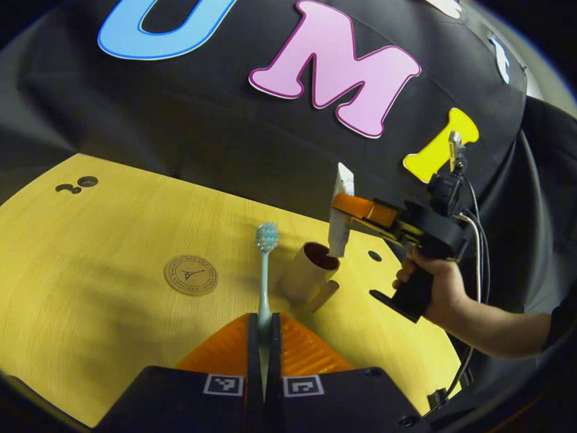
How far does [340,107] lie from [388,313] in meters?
0.571

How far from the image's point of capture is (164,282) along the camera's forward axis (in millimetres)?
293

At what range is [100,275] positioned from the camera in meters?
0.233

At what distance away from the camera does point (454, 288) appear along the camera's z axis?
0.181 m

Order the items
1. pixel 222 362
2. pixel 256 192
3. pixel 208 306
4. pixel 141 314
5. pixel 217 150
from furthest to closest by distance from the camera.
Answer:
pixel 256 192 > pixel 217 150 > pixel 208 306 > pixel 141 314 > pixel 222 362

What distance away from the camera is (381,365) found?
308 mm

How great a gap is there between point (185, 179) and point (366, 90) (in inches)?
20.63

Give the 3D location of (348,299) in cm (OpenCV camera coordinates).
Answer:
(14.0, 21.3, 47.1)

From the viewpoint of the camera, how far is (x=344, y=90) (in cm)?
43.5

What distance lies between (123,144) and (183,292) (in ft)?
1.432

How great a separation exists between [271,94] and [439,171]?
2.003ft

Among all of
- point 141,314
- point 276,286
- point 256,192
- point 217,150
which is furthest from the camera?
point 256,192

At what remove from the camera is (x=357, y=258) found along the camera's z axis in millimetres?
647

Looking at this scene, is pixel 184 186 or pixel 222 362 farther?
pixel 184 186

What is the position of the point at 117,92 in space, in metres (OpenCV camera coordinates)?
(-0.370, -0.321, 0.320)

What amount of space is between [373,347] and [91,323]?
474 millimetres

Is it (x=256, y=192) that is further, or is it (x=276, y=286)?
(x=256, y=192)

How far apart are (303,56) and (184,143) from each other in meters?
0.351

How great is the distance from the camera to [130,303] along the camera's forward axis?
0.230 meters

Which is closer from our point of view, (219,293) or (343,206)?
(343,206)

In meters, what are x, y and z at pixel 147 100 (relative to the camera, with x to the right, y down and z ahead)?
(-0.302, -0.293, 0.363)

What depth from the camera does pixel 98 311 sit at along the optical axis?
18.9 centimetres

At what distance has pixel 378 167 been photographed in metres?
0.604
